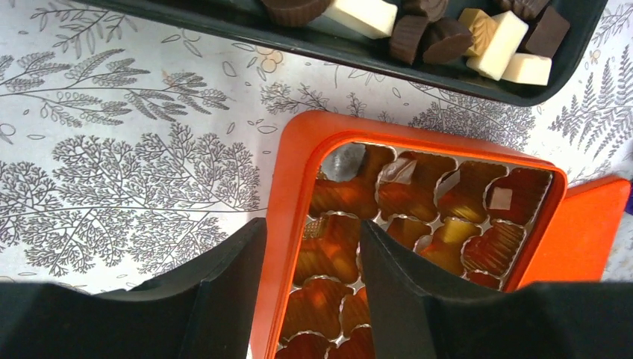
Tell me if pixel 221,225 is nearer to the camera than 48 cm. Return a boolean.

True

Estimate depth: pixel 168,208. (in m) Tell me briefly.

Measured from the camera, pixel 168,208 is 0.188 m away.

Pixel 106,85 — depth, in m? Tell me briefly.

The camera is separated from pixel 106,85 by 0.155 m.

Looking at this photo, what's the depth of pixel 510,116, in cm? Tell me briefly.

From the lens, pixel 510,116 is about 24.7 cm away.

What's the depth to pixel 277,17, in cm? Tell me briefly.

Looking through the camera, pixel 277,17 is about 15.4 cm away.

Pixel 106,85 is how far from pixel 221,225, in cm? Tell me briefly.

As the crow flies, pixel 221,225 to pixel 106,85 is 9.8 cm.

